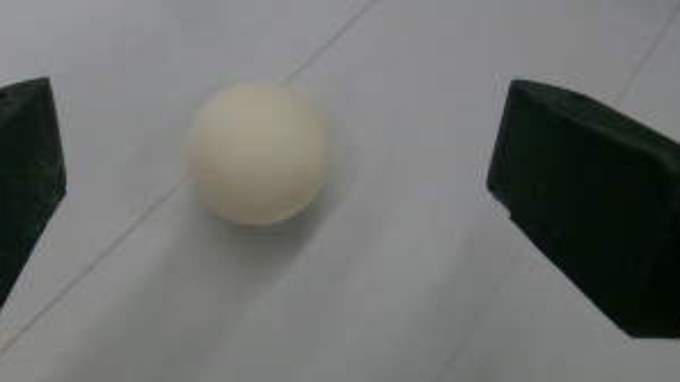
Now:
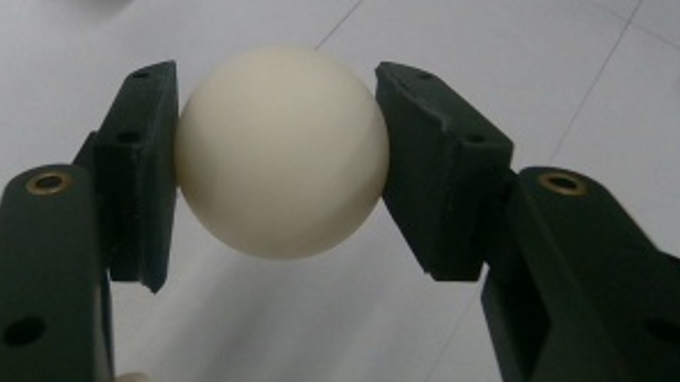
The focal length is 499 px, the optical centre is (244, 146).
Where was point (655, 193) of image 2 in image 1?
out of view
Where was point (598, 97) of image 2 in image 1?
[644, 79]
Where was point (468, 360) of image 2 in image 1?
[502, 330]
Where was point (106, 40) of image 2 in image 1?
[146, 1]
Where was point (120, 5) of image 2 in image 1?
out of view
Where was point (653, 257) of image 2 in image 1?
on the gripper
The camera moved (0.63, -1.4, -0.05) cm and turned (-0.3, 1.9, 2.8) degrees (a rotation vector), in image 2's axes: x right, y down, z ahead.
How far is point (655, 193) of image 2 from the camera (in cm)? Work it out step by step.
In image 1: out of view, so can't triangulate
Depth ≈ 17.3 cm
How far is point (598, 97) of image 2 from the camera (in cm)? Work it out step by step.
In image 1: (644, 79)
Lens distortion: small
With the camera's turn undone = (644, 79) rotated by (0.3, -1.9, -2.8) degrees = (614, 59)
Shift in y = 59 - 97 = -38 px
Pixels from centre = 59 - 146 = -87 px
Depth = (focal length * move down - pixels from centre * move ahead) / shift = (499 * (-1.4) - (-87) * (-0.05)) / (-38) = (-698.6 - 4.35) / (-38) = -702.95 / (-38) = 18.5 cm
